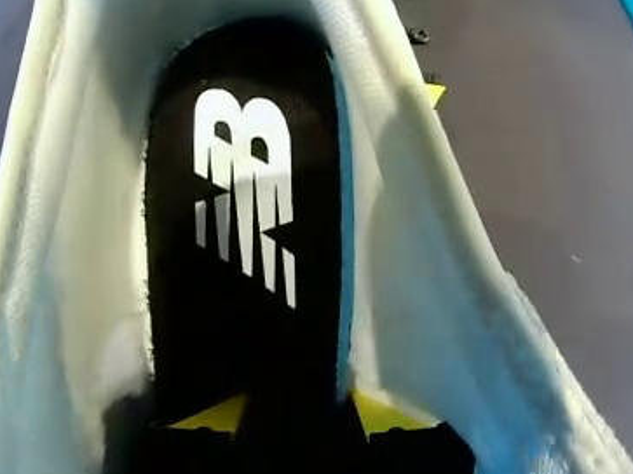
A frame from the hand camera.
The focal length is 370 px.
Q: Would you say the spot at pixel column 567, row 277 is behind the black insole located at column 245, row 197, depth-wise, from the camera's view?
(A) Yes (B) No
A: (A)
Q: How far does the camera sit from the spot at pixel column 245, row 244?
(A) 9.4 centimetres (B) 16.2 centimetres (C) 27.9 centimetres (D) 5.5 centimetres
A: (A)
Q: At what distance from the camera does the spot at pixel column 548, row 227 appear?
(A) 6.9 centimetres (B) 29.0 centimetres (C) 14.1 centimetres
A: (C)
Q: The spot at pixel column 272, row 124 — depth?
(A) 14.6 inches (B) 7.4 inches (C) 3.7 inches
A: (C)
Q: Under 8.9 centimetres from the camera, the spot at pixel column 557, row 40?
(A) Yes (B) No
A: (B)
